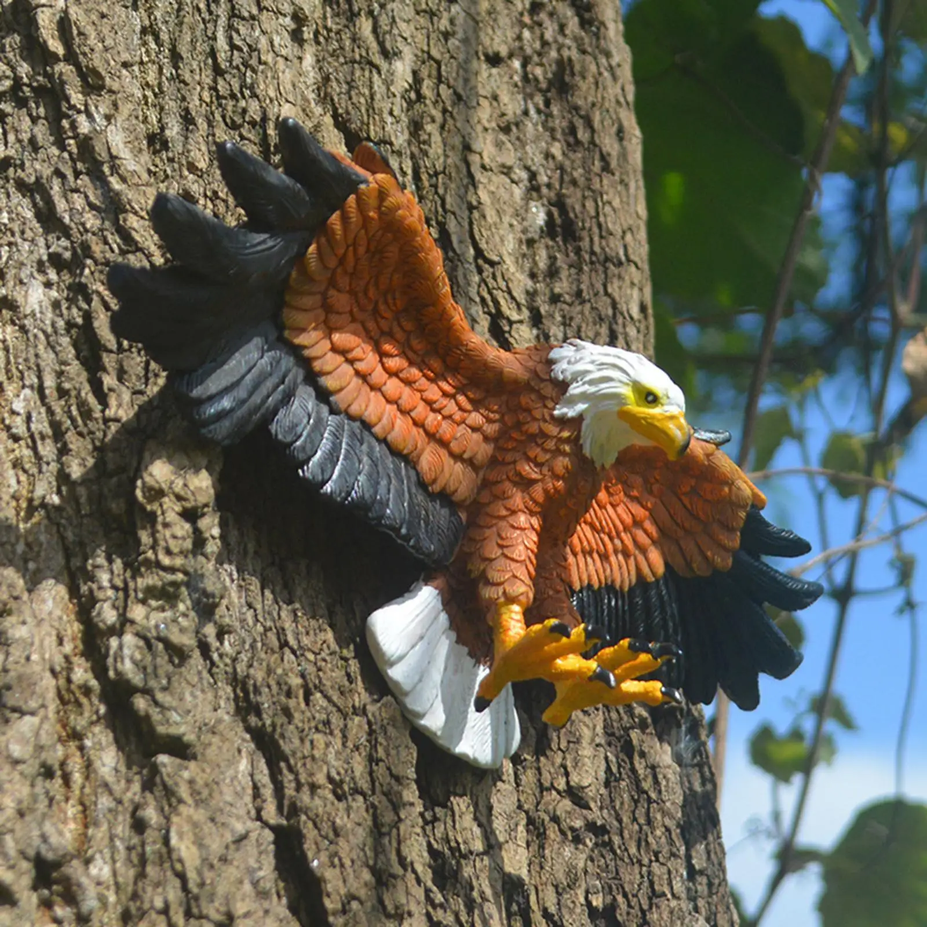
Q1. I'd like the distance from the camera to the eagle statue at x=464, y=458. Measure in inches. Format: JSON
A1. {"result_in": 26.4}

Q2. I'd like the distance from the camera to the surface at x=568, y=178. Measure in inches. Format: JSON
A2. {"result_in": 31.9}

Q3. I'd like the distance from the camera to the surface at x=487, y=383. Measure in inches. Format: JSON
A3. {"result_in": 26.6}

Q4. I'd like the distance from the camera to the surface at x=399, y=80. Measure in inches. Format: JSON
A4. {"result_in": 29.2}

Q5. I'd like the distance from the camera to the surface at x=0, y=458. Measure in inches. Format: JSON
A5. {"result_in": 25.1}

